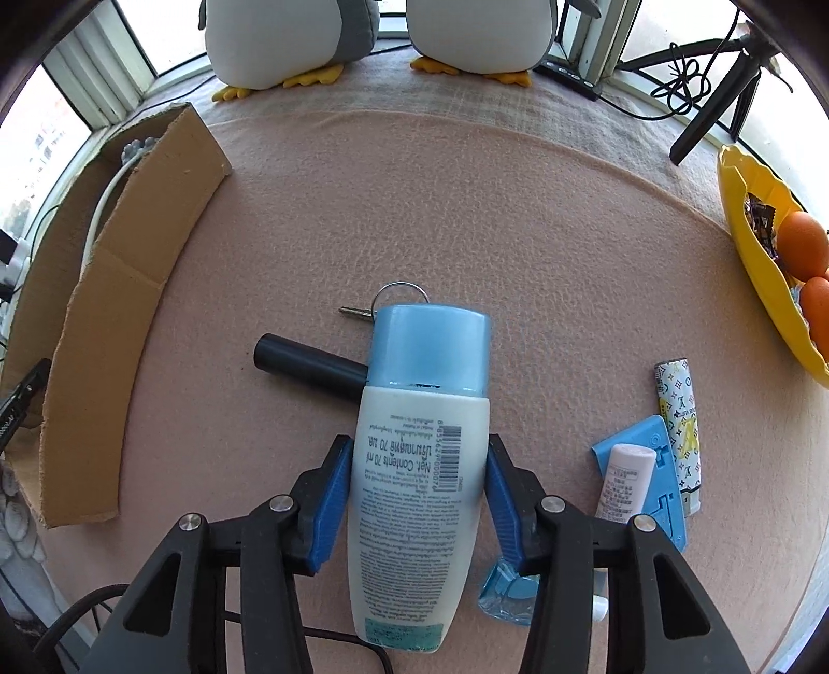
farther from viewpoint the blue cap located at column 424, row 347 vs the black cylinder located at column 338, row 375:
the black cylinder
required jaw opening for the blue cap located at column 424, row 347:
2.7 cm
length (the blue cap located at column 424, row 347):
3.9 cm
